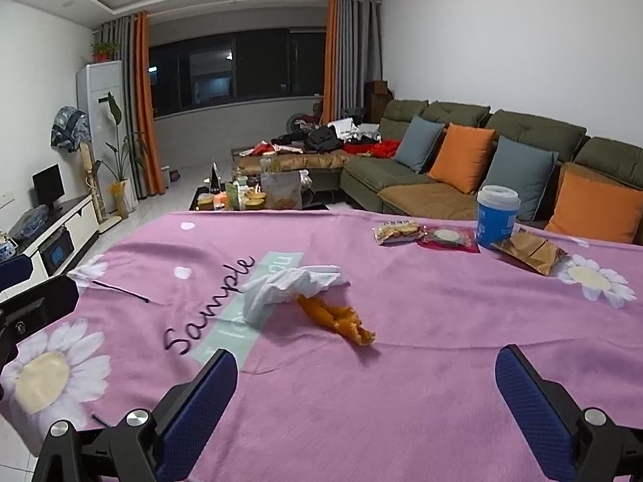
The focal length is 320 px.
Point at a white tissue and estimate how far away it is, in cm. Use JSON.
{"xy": [279, 287], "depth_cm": 27.0}
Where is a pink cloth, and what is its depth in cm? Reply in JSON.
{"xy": [383, 460], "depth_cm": 16.2}
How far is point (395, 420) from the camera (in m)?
0.189
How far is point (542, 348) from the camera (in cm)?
23.9
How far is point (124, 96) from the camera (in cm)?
243.2
